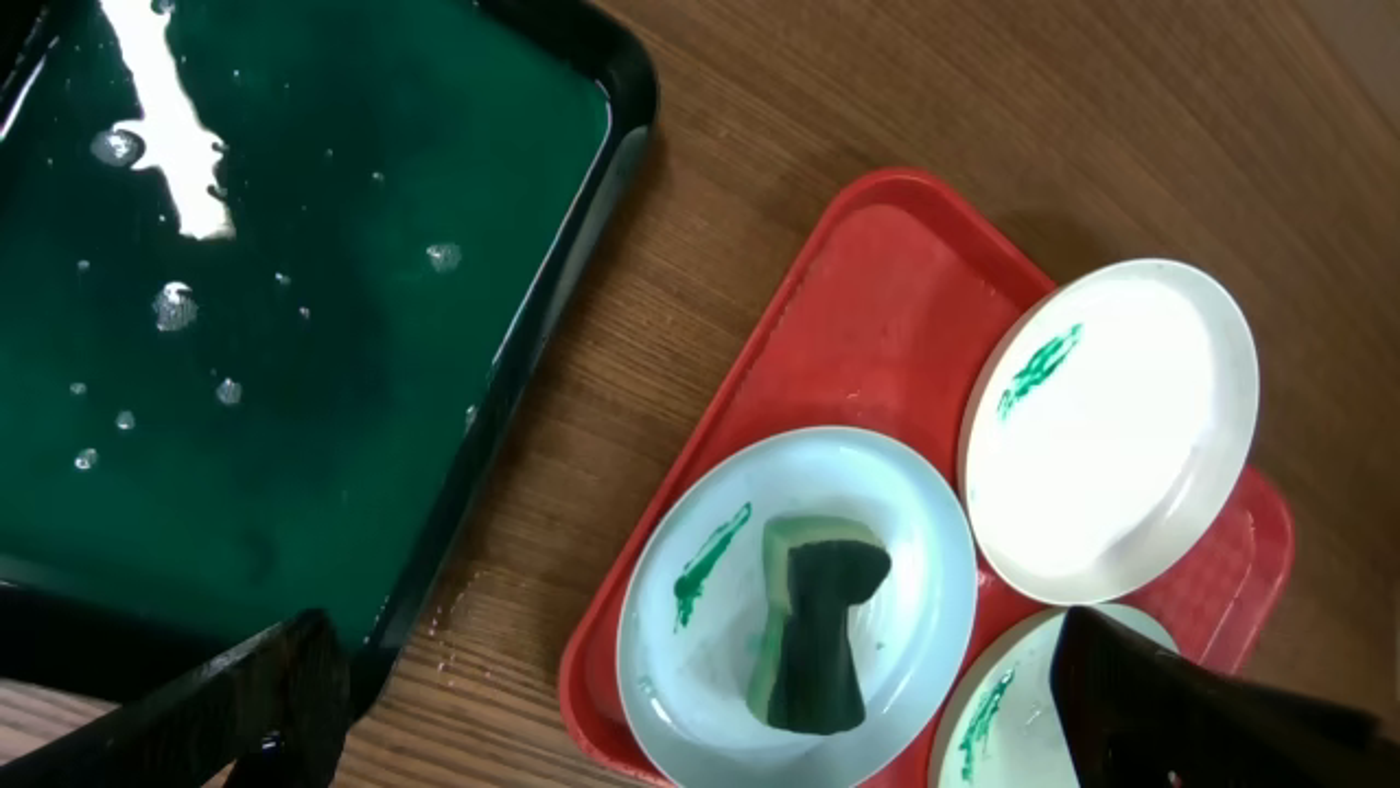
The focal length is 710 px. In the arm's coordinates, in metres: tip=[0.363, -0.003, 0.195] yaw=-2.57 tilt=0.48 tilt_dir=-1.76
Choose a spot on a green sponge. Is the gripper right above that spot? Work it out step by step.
Green sponge: pixel (823, 554)
Where the gripper would land: (527, 419)
Gap right in the picture ≈ 0.120 m
Gap up in the picture ≈ -0.058 m
Picture right, in the arm's axes = (cos(yaw), sin(yaw)) = (cos(-2.57), sin(-2.57)) = (-0.841, -0.541)
Picture up, in the arm's axes = (-sin(yaw), cos(yaw)) = (0.541, -0.841)
Move = gap right * picture right + gap up * picture up = 0.120 * (-0.841, -0.541) + (-0.058) * (0.541, -0.841) = (-0.132, -0.016) m
Goal = tip + move = (0.363, -0.003) + (-0.132, -0.016) = (0.231, -0.019) m
Distance to move = sqrt((-0.132)^2 + (-0.016)^2) = 0.133 m
Lined up (within 0.02 m)? 0.133 >= 0.02, so no
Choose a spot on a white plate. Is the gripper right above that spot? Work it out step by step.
White plate: pixel (843, 471)
Where the gripper would land: (527, 419)
Gap right in the picture ≈ 0.146 m
Gap up in the picture ≈ -0.030 m
Picture right, in the arm's axes = (cos(yaw), sin(yaw)) = (cos(-2.57), sin(-2.57)) = (-0.841, -0.541)
Picture up, in the arm's axes = (-sin(yaw), cos(yaw)) = (0.541, -0.841)
Move = gap right * picture right + gap up * picture up = 0.146 * (-0.841, -0.541) + (-0.030) * (0.541, -0.841) = (-0.139, -0.054) m
Goal = tip + move = (0.363, -0.003) + (-0.139, -0.054) = (0.224, -0.057) m
Distance to move = sqrt((-0.139)^2 + (-0.054)^2) = 0.149 m
Lined up (within 0.02 m)? 0.149 >= 0.02, so no
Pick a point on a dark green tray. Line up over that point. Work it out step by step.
Dark green tray: pixel (434, 130)
Where the gripper would land: (527, 419)
Gap right in the picture ≈ -0.033 m
Gap up in the picture ≈ 0.111 m
Picture right, in the arm's axes = (cos(yaw), sin(yaw)) = (cos(-2.57), sin(-2.57)) = (-0.841, -0.541)
Picture up, in the arm's axes = (-sin(yaw), cos(yaw)) = (0.541, -0.841)
Move = gap right * picture right + gap up * picture up = -0.033 * (-0.841, -0.541) + 0.111 * (0.541, -0.841) = (0.088, -0.075) m
Goal = tip + move = (0.363, -0.003) + (0.088, -0.075) = (0.451, -0.078) m
Distance to move = sqrt(0.088^2 + (-0.075)^2) = 0.116 m
Lined up before the move (within 0.02 m)? 0.116 >= 0.02, so no
